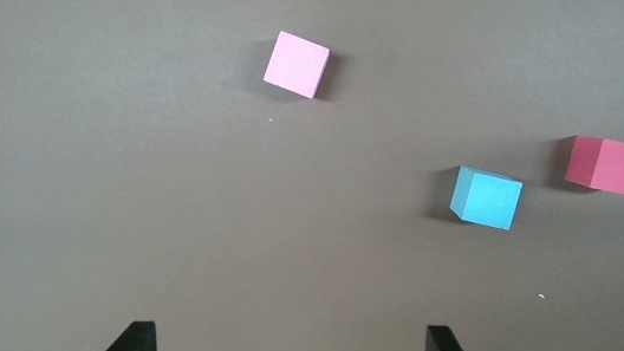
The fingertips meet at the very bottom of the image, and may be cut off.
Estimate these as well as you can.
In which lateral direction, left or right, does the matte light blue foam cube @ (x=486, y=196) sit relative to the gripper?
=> right
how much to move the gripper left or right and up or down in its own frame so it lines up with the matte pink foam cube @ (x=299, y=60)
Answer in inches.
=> 0.6 inches left; 6.3 inches up
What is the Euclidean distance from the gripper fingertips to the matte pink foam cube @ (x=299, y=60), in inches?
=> approximately 16.0 inches
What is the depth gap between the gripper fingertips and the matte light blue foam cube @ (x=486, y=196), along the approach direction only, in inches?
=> approximately 15.0 inches
